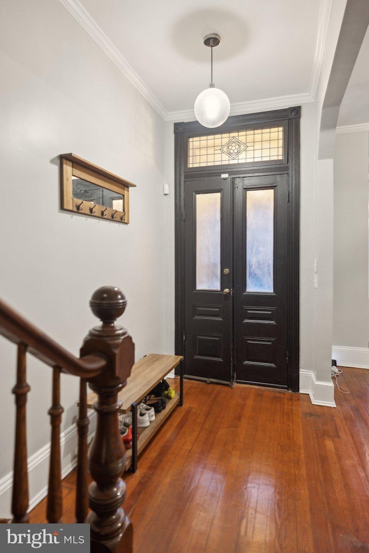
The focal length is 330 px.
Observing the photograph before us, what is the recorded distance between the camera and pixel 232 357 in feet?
11.3

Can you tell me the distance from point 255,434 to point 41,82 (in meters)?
2.66

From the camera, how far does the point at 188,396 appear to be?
3.11 metres

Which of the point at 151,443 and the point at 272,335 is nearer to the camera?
the point at 151,443

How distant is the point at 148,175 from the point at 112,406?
2740mm

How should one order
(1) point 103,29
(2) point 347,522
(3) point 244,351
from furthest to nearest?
(3) point 244,351, (1) point 103,29, (2) point 347,522

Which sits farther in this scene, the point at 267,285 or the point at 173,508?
the point at 267,285

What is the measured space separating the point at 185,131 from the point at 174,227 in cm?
106

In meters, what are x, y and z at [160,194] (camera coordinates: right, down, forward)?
(-0.26, -0.89, 3.56)

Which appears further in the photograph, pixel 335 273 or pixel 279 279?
pixel 335 273

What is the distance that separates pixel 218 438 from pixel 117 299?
1922 mm

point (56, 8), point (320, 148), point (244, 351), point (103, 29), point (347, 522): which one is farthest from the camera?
point (244, 351)

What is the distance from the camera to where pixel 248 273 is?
11.1 ft

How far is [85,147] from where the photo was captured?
2.19 m

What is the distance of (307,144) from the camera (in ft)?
10.4

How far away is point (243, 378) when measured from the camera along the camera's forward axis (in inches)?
134

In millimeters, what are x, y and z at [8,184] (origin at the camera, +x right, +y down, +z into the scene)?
(-852, -447, 1586)

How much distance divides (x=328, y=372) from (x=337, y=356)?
1241mm

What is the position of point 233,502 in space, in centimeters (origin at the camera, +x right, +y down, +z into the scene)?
(26, 119, 173)

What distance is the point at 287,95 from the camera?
10.5 ft

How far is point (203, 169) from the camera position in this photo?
351cm

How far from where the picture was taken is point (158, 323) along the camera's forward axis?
3.51 meters

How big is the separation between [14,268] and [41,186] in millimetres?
487
